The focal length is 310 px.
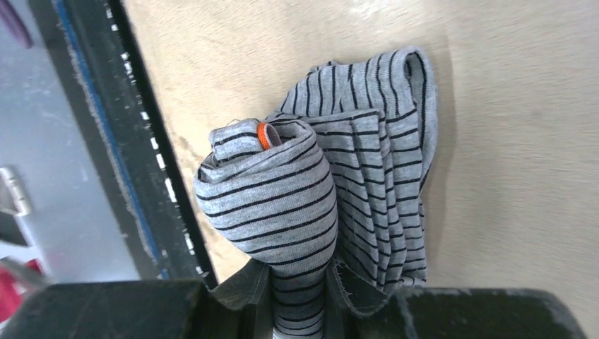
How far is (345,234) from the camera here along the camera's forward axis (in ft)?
0.433

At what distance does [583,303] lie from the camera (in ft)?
0.341

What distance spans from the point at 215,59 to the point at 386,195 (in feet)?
0.375

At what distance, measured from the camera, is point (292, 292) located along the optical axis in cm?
11.0

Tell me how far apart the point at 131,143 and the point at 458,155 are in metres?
0.232

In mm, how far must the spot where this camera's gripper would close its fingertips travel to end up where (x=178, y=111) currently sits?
122

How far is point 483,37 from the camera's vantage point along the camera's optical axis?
9.5cm

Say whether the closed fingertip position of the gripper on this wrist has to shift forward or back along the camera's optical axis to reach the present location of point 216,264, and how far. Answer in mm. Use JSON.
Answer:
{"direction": "forward", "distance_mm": 90}

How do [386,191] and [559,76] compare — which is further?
[386,191]

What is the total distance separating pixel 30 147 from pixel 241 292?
443 mm

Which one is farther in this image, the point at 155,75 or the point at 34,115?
the point at 34,115

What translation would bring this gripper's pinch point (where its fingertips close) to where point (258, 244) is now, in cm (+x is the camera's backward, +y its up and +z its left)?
(4.0, 1.1, 1.4)

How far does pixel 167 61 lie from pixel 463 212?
0.598 feet

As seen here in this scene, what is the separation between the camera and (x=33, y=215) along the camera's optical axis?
1.620 ft

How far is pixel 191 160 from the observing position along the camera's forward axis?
0.208m

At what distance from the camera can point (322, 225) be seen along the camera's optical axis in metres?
0.107

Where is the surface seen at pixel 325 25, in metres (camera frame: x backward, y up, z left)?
(-0.123, 0.059, -0.008)

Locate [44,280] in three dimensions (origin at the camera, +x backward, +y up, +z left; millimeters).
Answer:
(-644, -228, 554)

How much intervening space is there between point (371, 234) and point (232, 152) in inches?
2.53

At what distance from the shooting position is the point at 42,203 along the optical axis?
43.8 centimetres

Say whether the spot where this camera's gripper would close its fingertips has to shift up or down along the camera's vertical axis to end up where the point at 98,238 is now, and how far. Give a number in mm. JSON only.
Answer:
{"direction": "down", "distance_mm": 39}

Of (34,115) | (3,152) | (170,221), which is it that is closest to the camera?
(170,221)

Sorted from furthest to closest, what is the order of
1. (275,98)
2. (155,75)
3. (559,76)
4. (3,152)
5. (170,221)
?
(3,152)
(170,221)
(155,75)
(275,98)
(559,76)

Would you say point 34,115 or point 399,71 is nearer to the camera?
point 399,71

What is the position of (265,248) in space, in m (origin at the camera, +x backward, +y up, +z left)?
(-0.106, -0.026, 0.014)

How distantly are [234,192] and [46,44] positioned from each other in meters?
0.273

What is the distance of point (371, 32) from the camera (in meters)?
0.113
